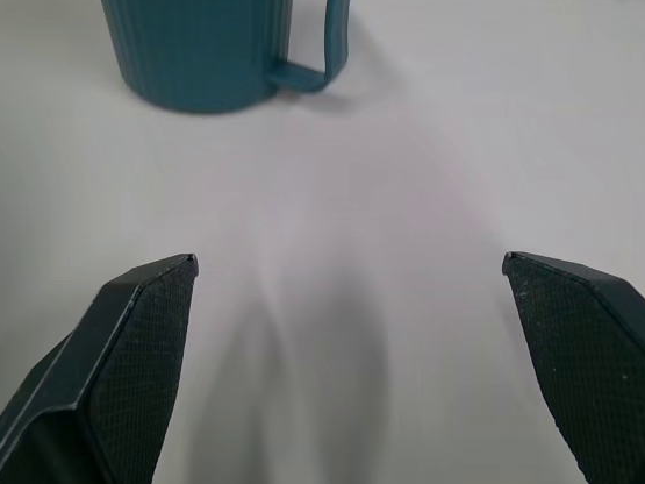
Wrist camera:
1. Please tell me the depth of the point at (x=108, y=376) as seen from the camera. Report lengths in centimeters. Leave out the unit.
6.0
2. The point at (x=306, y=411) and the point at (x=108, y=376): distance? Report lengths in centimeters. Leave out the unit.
7.0
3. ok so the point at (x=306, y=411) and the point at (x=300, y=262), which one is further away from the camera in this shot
point at (x=300, y=262)
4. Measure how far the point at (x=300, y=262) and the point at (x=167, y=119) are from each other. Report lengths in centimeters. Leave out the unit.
8.7
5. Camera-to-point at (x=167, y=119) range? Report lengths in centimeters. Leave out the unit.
18.4
